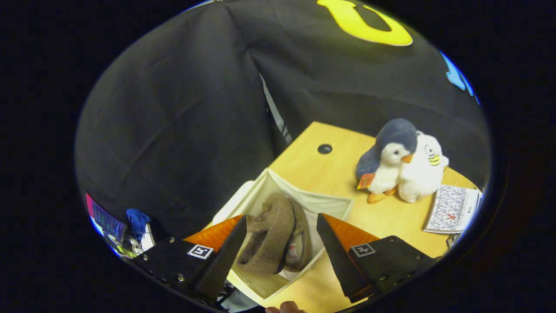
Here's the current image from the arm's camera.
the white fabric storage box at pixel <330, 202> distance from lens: 23.3 cm
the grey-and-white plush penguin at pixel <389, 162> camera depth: 24.1 cm
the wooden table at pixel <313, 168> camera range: 48.7 cm
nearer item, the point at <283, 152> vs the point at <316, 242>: the point at <316, 242>
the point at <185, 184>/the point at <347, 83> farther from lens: the point at <185, 184>
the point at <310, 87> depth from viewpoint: 58.7 cm
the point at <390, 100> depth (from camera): 37.0 cm
